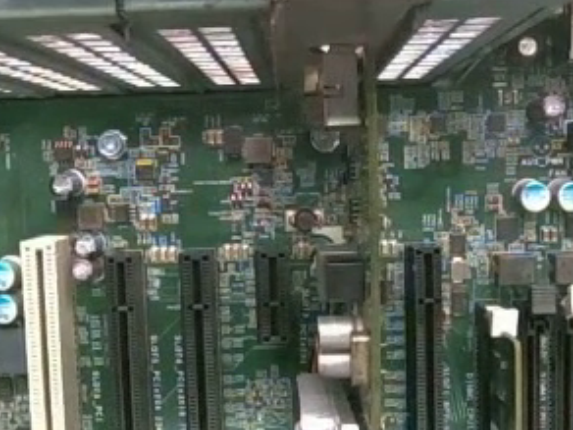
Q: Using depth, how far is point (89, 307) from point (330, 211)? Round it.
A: 3 inches.
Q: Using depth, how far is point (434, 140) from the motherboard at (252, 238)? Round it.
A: 2 inches.
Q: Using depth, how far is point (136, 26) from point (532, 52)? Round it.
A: 5 inches.
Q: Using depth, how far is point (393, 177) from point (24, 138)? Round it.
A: 4 inches.
